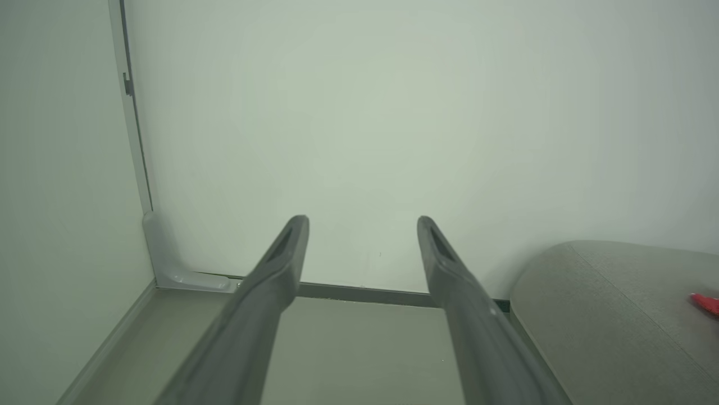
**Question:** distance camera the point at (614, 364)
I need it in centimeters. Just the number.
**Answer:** 45.5

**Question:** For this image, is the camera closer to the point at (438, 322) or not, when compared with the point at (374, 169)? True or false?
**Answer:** false

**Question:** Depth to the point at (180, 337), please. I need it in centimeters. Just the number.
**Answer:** 59.2

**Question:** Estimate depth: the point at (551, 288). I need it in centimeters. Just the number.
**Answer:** 61.1

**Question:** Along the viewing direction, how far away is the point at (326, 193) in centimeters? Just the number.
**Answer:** 62.4

